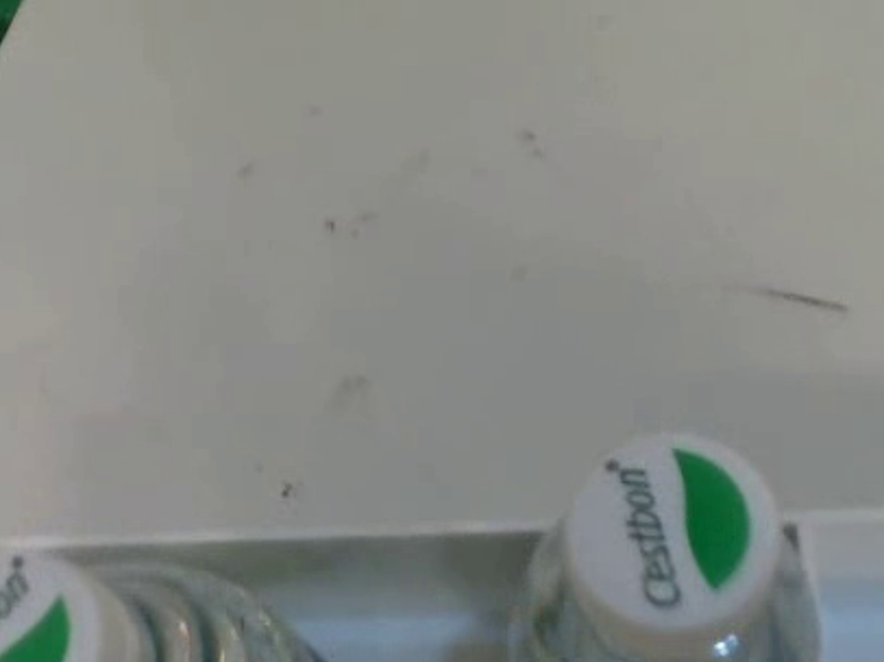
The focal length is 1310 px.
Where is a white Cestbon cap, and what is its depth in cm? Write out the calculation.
Pixel: (671, 530)
Edge pixels: (586, 615), (757, 473)
Apparent span = √((757 − 586)² + (615 − 473)²) = 222 px
Real span ≈ 3.3 cm
Distance from the camera = focal length × real span ÷ apparent span = 1310 × 3.3 ÷ 222 = 19.5 cm
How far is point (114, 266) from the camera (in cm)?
44.1
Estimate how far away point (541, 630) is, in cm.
22.9
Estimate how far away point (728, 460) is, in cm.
19.6
